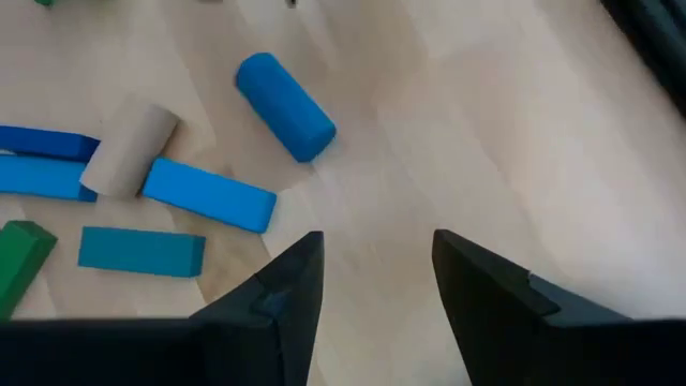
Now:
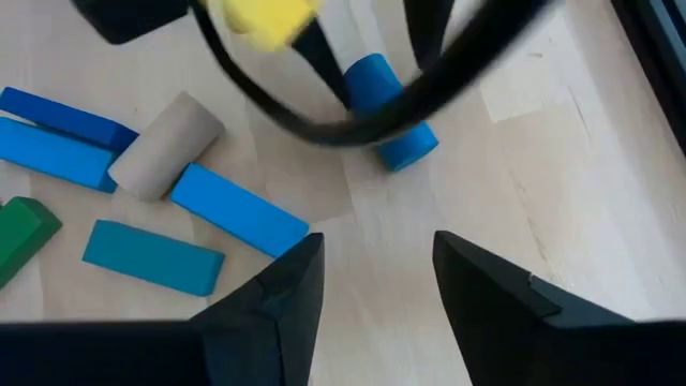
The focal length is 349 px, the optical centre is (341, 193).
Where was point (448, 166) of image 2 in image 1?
[399, 112]
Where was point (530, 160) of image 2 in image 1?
[477, 89]
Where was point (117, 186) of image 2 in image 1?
[96, 193]
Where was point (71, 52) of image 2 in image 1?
[29, 78]
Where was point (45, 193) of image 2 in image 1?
[35, 213]
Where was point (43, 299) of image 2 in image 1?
[55, 308]
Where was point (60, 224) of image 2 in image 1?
[55, 239]
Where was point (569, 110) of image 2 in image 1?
[509, 32]
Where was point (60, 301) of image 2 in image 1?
[70, 307]
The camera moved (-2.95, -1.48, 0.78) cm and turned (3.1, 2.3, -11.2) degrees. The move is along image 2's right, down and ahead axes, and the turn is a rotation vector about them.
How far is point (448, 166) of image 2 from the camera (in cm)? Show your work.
Same point in image 1: (399, 112)
Lens distortion: small
With the camera's turn undone = (399, 112) rotated by (-3.1, -2.3, 11.2) degrees = (397, 143)
Disparity in x = 397 - 448 = -51 px
Pixels from centre = 397 - 341 = 56 px
Depth = (focal length × move right - pixels from centre × move ahead) / disparity = (349 × (-2.95) - 56 × 0.78) / (-51) = (-1029.55 - 43.68) / (-51) = -1073.23 / (-51) = 21.0 cm
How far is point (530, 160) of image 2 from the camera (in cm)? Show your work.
Same point in image 1: (477, 89)
Lens distortion: small
With the camera's turn undone = (477, 89) rotated by (-3.1, -2.3, 11.2) degrees = (475, 137)
Disparity in x = 475 - 530 = -55 px
Pixels from centre = 475 - 341 = 134 px
Depth = (focal length × move right - pixels from centre × move ahead) / disparity = (349 × (-2.95) - 134 × 0.78) / (-55) = (-1029.55 - 104.52) / (-55) = -1134.07 / (-55) = 20.6 cm
